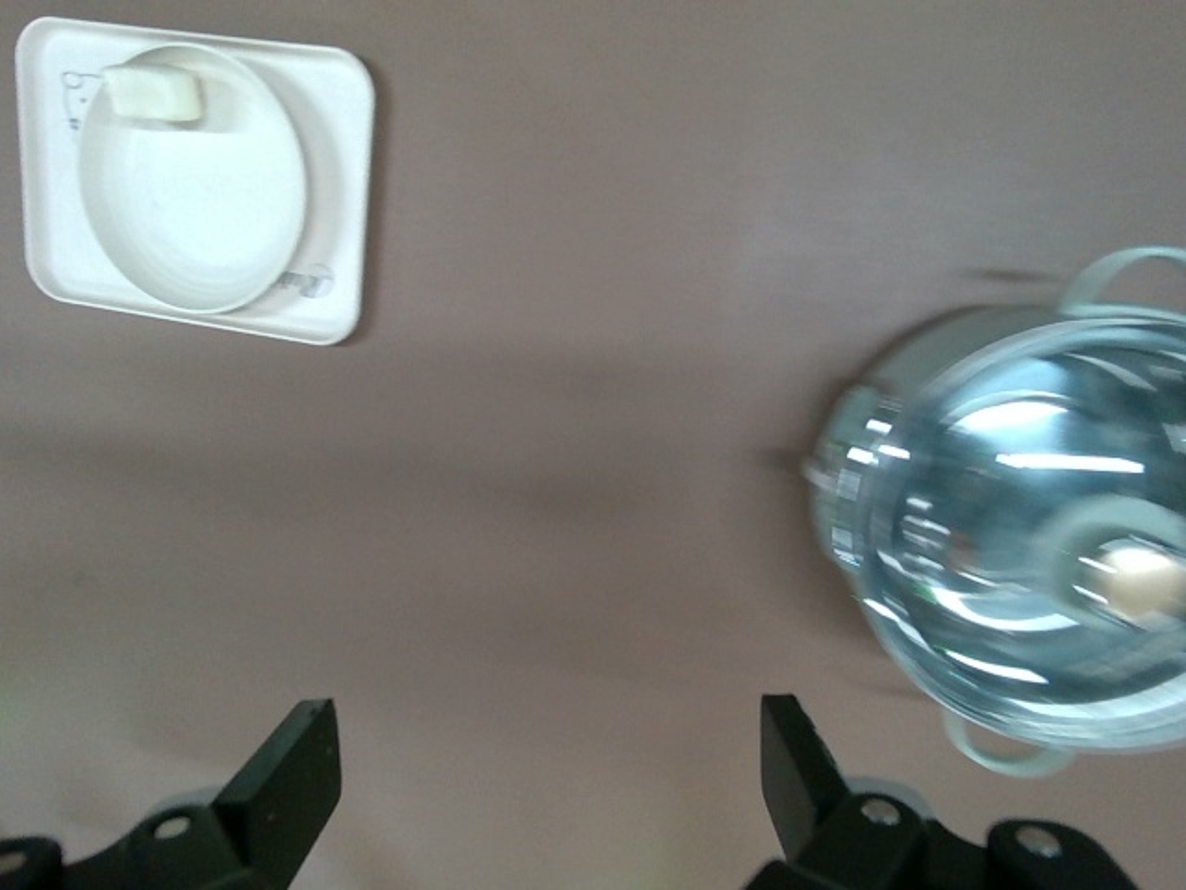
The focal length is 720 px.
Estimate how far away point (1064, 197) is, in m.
0.465
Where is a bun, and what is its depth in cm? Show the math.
Pixel: (154, 91)
Endpoints: (152, 120), (155, 65)
Apparent size = √((155 - 152)² + (120 - 65)²) = 55 px
Real size ≈ 3.8 cm
Depth = focal length · real size / apparent size = 720 · 3.8 / 55 = 49.7 cm
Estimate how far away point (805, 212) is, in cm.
49.7
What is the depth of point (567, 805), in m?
0.630
